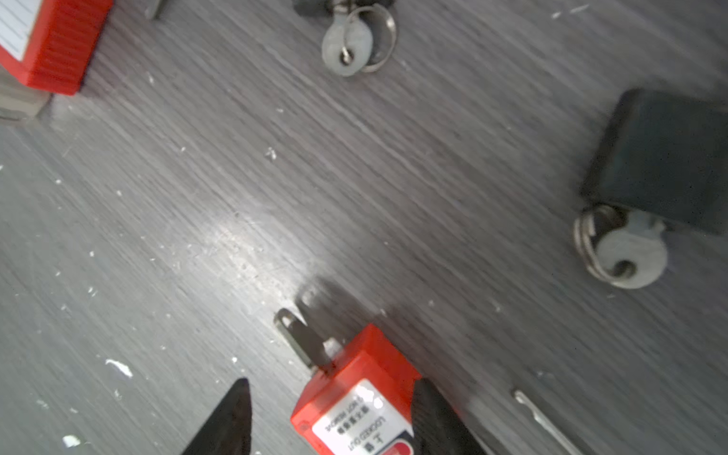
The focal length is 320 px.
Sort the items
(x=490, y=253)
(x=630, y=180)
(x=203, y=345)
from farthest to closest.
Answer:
1. (x=203, y=345)
2. (x=490, y=253)
3. (x=630, y=180)

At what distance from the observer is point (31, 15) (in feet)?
0.340

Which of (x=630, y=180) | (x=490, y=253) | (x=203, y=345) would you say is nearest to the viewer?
(x=630, y=180)

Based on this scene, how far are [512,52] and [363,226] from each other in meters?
0.069

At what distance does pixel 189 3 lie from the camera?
11.3 centimetres

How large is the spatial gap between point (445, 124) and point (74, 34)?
14.6 cm

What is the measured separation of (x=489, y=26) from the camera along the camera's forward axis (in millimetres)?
99

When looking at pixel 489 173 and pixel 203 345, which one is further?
pixel 203 345

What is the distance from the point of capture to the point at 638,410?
11.1 centimetres

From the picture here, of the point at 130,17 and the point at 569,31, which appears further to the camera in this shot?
the point at 130,17

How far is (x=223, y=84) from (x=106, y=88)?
58mm

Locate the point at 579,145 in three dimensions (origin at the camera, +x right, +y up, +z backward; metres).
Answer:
(0.063, 0.023, -0.101)

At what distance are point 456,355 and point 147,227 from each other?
13.5cm

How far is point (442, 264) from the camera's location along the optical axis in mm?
114

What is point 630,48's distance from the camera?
0.095 m

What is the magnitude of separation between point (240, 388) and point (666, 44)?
0.477ft

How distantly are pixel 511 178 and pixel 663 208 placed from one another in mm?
36

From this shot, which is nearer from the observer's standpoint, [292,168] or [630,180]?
[630,180]

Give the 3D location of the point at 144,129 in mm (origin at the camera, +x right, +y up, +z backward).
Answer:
(-93, 39, -125)

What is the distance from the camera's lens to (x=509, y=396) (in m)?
0.118

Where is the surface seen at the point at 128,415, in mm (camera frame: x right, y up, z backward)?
(-117, -87, -152)

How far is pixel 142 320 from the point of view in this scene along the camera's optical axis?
14.2 cm

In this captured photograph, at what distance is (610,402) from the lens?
11.3 cm
